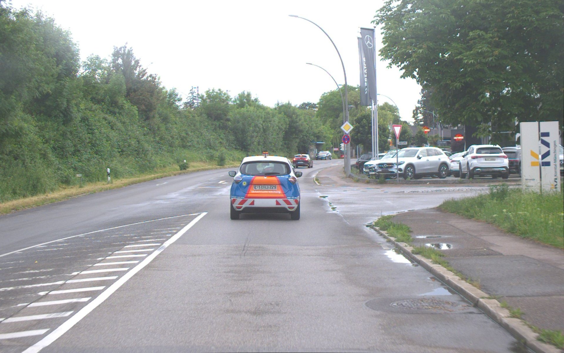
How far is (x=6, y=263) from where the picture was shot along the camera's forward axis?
48.8ft

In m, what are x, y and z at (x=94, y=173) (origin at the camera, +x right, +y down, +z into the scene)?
(-10.50, 0.02, 56.87)

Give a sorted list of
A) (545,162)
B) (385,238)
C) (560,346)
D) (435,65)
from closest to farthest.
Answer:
(560,346)
(385,238)
(545,162)
(435,65)

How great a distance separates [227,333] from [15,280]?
482 cm

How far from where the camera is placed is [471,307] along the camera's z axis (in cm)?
1020

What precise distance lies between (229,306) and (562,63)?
688 inches

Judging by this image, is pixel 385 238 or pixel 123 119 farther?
pixel 123 119

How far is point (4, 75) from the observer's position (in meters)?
42.3

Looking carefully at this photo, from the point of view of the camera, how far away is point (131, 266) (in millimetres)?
13861

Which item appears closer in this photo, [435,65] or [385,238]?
[385,238]

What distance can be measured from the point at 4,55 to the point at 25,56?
2.34 metres

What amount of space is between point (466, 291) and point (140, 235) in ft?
30.1

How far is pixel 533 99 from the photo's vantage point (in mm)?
30559

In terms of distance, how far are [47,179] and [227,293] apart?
35393 mm

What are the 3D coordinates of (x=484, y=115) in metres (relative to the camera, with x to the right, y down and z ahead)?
(5.52, -1.53, 27.15)

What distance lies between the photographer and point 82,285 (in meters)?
11.8

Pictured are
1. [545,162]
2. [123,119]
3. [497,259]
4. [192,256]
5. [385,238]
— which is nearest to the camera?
[497,259]

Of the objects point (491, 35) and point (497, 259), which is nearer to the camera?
point (497, 259)

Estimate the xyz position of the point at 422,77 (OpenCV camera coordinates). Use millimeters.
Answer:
(4292, -2851, 30309)

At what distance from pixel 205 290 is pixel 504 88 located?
15.7m

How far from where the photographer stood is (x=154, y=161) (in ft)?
243

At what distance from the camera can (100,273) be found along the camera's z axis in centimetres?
1303

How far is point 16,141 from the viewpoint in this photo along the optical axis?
4434 cm
